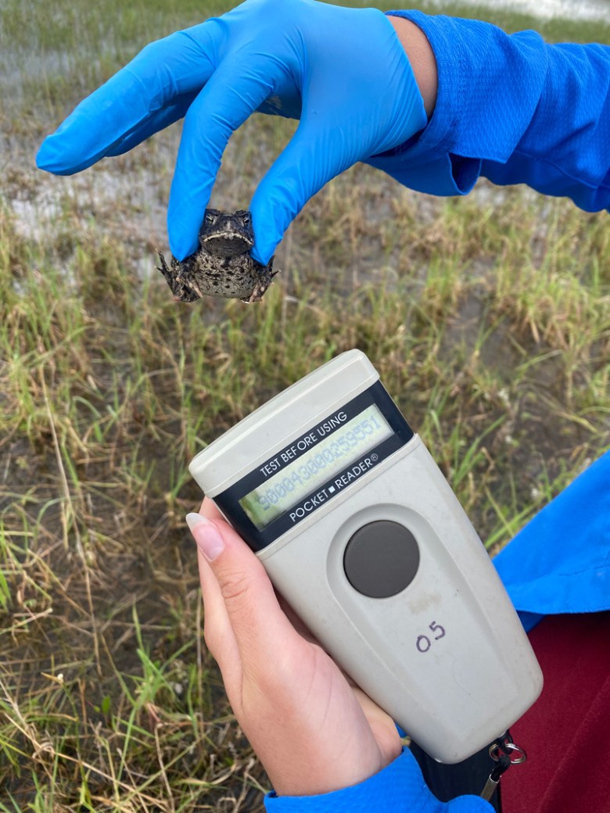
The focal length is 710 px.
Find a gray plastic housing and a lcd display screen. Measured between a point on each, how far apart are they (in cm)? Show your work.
Gray plastic housing: pixel (410, 630), depth: about 28.7 cm
Lcd display screen: pixel (316, 467), depth: about 28.0 cm
Gap across the image: about 7.6 cm
Depth gap = 28.7 - 28.0 = 0.7 cm
Distance = sqrt(gap across the image^2 + depth gap^2) = sqrt(7.6^2 + 0.7^2) = 7.6 cm
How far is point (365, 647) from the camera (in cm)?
28.4
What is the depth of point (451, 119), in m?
0.367
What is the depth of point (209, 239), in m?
0.385
